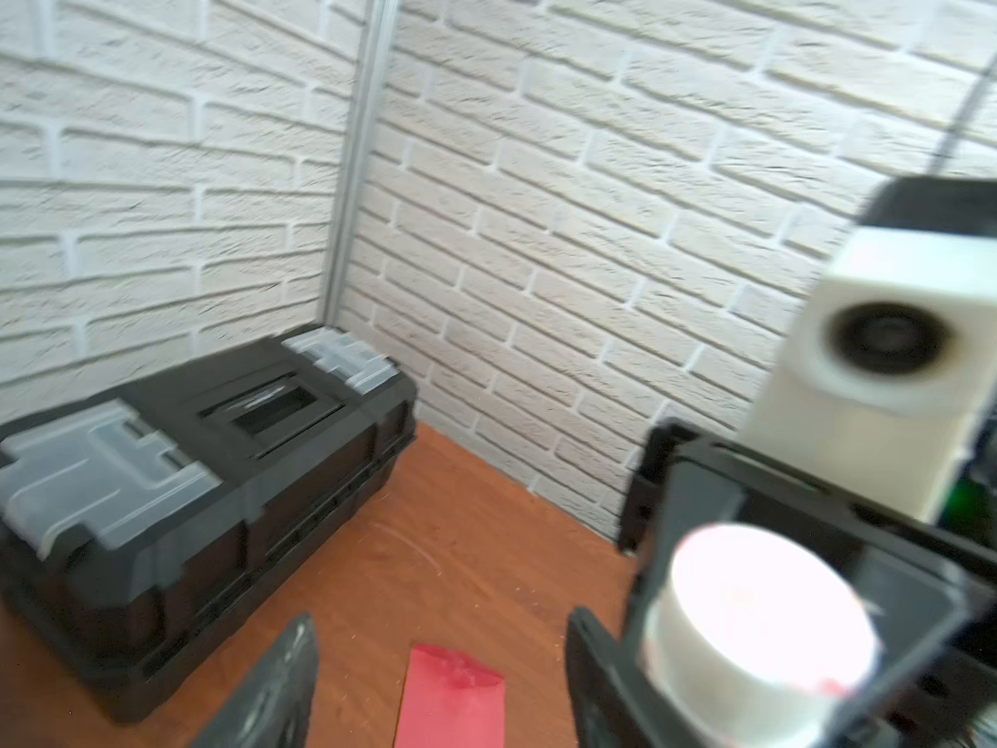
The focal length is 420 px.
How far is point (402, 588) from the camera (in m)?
0.517
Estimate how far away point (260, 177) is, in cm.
57.0
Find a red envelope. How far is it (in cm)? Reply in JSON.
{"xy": [452, 705], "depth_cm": 43.1}
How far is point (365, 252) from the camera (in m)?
0.776
